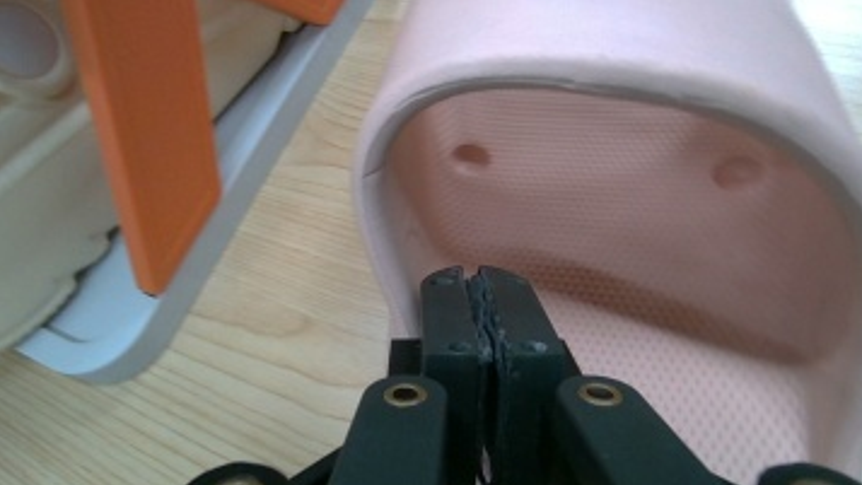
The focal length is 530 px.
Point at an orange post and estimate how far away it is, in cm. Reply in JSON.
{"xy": [136, 37], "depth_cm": 12.1}
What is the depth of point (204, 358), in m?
0.157
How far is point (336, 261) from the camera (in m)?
0.161
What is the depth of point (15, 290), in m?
0.144
